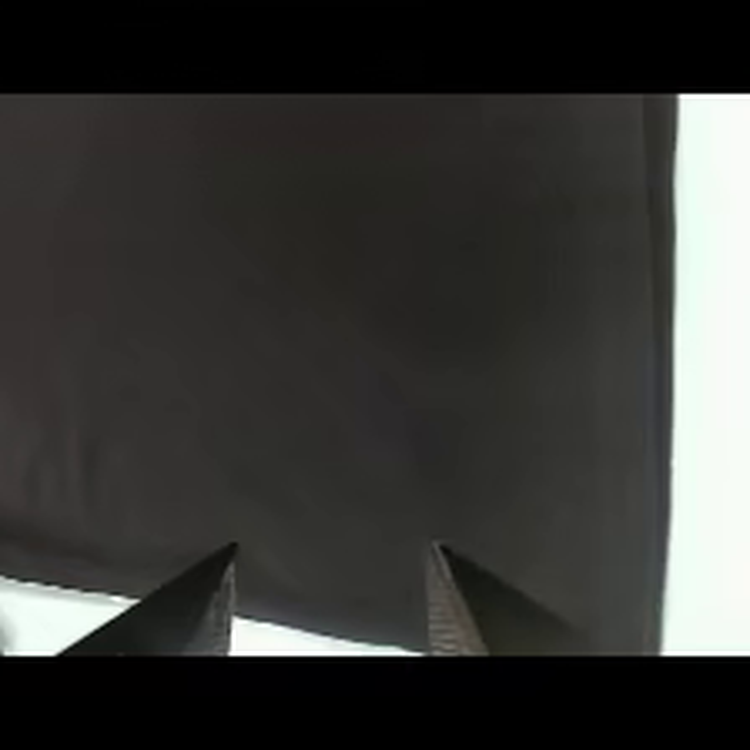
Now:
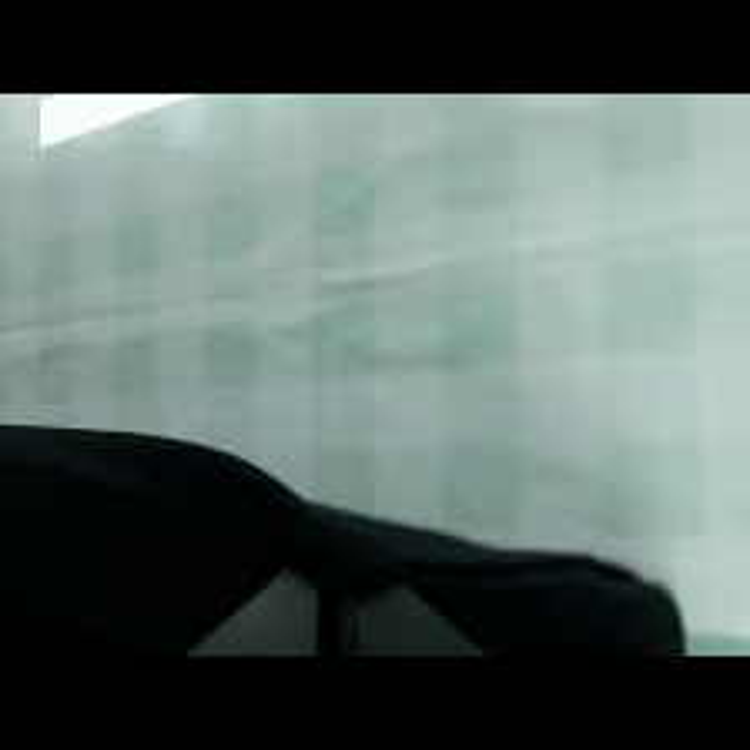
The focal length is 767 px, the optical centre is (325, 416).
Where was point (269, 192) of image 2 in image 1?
out of view
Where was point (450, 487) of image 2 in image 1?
out of view
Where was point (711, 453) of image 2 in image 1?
out of view
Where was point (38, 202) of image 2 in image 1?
out of view
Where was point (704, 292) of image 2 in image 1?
out of view
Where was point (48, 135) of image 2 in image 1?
out of view
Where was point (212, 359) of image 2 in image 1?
out of view
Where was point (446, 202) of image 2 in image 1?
out of view
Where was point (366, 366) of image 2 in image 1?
out of view
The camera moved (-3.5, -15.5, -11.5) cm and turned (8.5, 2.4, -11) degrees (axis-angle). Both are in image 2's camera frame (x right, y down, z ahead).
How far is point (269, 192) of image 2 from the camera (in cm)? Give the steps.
Match in image 1: out of view, so can't triangulate
Depth by eye ≈ 44.9 cm
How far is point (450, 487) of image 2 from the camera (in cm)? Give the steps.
Match in image 1: out of view, so can't triangulate
Depth by eye ≈ 38.6 cm
